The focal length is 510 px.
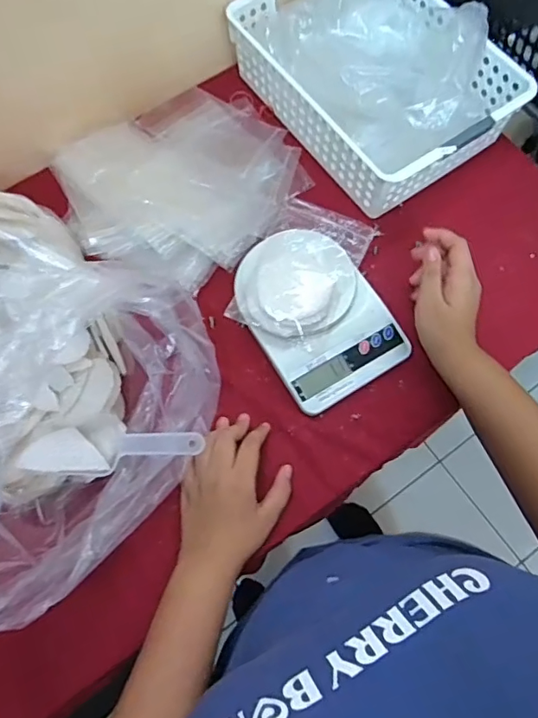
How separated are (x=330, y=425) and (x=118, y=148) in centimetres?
38.8

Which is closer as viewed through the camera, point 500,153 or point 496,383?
point 496,383

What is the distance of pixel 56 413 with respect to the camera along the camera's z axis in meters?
0.468

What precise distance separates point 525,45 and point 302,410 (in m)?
0.465

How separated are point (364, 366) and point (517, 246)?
23.3 centimetres

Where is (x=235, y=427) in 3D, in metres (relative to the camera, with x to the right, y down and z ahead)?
(-0.032, 0.066, 0.495)

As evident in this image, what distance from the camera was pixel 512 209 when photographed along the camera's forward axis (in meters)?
0.579

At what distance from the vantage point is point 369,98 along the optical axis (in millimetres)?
520

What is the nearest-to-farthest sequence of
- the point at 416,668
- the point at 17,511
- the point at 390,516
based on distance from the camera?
the point at 416,668 < the point at 17,511 < the point at 390,516

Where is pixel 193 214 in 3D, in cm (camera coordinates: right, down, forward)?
(-8.0, -15.4, 54.4)

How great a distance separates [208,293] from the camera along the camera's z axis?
551mm

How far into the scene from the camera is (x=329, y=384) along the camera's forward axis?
506 millimetres

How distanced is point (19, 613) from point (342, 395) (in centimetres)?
31.8

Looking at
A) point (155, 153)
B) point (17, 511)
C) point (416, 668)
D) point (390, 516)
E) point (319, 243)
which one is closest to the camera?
point (416, 668)

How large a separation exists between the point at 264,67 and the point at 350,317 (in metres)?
0.312

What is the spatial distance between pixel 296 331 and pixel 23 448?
0.875 feet

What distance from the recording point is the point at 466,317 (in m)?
0.468

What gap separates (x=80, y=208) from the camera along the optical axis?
0.556m

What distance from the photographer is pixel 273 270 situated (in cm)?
50.8

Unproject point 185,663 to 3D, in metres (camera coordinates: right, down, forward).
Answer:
(-0.062, 0.226, 0.382)

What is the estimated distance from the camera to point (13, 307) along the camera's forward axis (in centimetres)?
37.8

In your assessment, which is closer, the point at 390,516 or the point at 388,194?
the point at 388,194

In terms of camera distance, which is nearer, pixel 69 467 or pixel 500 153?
pixel 69 467
